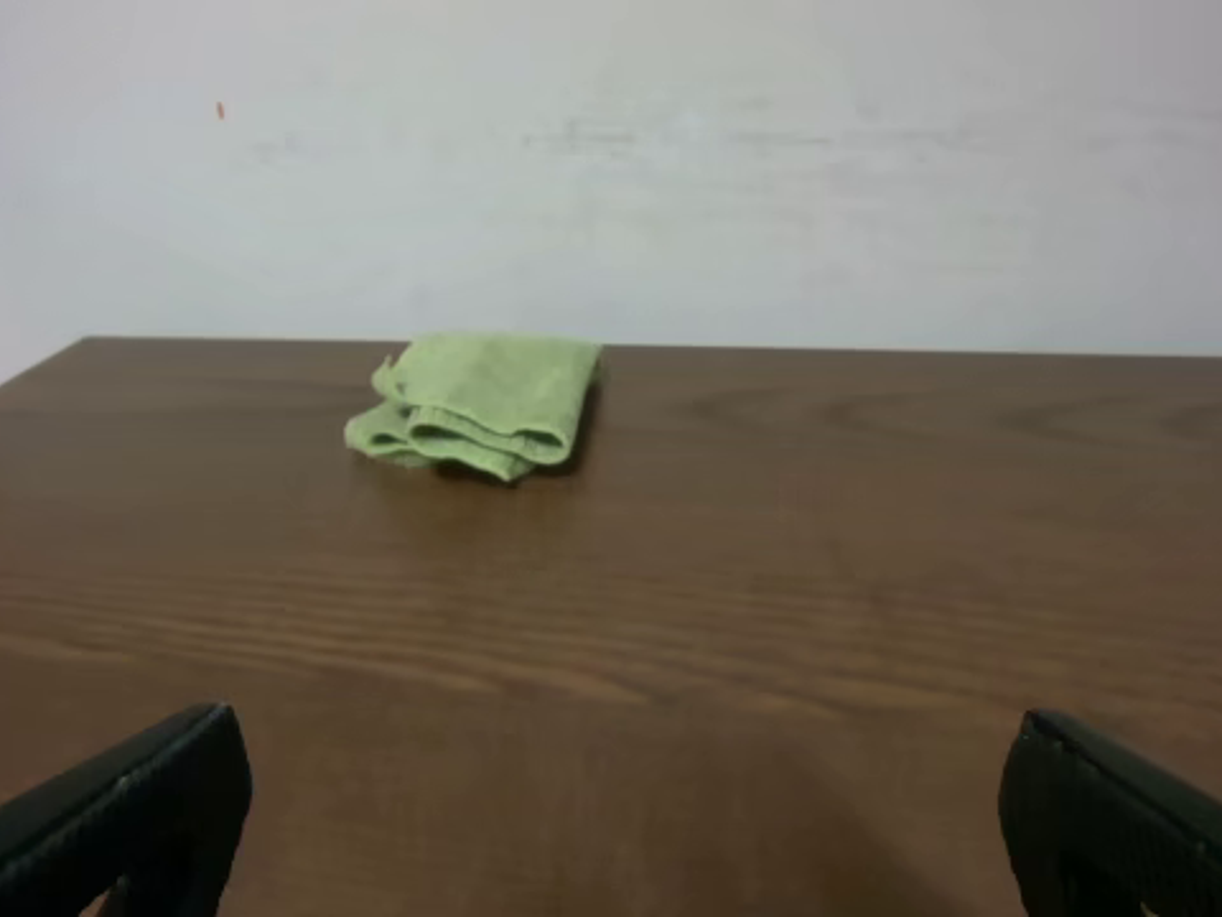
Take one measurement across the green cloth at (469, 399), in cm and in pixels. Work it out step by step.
True size ~ 12.6 cm
Opposite edges: (374, 386), (578, 416)
Size in the image = sqrt((578 - 374)**2 + (416 - 386)**2) = 206 px
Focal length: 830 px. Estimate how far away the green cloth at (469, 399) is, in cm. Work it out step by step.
Depth = focal length * true size / size in the image = 830 * 12.6 / 206 = 50.8 cm
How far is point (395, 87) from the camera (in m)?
0.59
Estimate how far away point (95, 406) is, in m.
0.59
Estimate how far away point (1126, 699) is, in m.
0.32
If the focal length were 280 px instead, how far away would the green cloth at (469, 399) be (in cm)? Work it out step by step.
Depth = focal length * true size / size in the image = 280 * 12.6 / 206 = 17.1 cm
